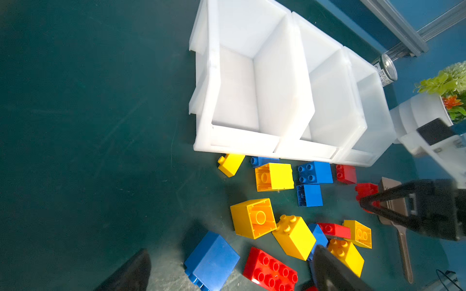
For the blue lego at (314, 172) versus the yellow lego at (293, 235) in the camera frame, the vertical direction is up.
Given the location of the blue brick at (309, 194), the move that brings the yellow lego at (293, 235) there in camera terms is 1.7 inches right, 1.4 inches up and 2.0 inches forward.
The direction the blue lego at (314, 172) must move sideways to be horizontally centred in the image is left.
